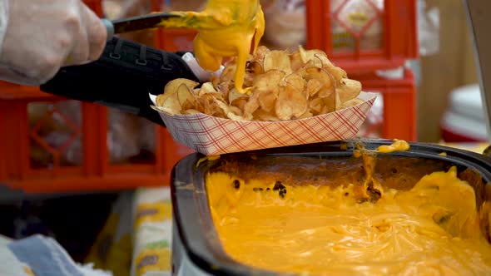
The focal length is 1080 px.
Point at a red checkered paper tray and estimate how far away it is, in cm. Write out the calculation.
Position in the image: (264, 130)
Edges: (172, 135), (362, 122)
Size in pixels = sqrt((362 - 172)^2 + (135 - 122)^2) = 190 px
Actual size: about 18.0 cm
Distance = focal length * actual size / size in pixels = 1080 * 18.0 / 190 = 102.3 cm
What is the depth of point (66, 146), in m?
1.478
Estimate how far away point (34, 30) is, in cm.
91.0
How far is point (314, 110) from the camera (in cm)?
104.3
